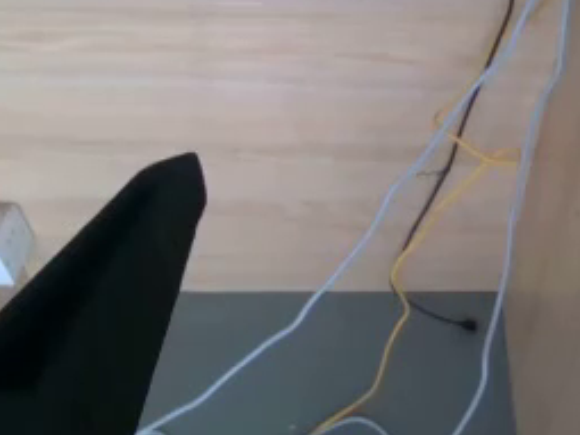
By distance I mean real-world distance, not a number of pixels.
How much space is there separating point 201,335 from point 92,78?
1.365 ft

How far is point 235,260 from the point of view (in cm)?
113.8

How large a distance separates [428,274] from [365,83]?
36.8cm

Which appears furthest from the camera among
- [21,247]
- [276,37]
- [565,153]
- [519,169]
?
[21,247]

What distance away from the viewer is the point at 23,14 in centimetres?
85.8

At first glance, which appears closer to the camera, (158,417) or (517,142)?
(517,142)

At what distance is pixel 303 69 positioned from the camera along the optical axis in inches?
34.19

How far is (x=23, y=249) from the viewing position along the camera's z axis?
1.090m

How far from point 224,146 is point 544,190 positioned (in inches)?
15.68

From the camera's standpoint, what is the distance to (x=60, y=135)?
3.235 ft

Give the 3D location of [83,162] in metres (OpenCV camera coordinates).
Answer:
(-0.252, -0.067, 1.017)

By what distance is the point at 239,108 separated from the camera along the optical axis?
92.5 centimetres

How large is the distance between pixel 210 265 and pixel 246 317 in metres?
0.094

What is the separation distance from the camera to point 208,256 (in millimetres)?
1147

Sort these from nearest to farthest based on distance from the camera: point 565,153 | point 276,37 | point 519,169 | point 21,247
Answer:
point 565,153 → point 276,37 → point 519,169 → point 21,247

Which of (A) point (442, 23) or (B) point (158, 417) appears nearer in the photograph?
(A) point (442, 23)

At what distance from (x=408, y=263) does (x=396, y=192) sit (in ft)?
0.487

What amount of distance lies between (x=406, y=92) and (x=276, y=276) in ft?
1.311

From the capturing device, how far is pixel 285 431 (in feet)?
3.438

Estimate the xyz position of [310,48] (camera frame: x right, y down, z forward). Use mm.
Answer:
(25, -185, 846)

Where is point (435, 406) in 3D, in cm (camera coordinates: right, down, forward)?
(20.3, 26.5, 103.8)

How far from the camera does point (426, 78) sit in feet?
2.790

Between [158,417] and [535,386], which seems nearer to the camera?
[535,386]
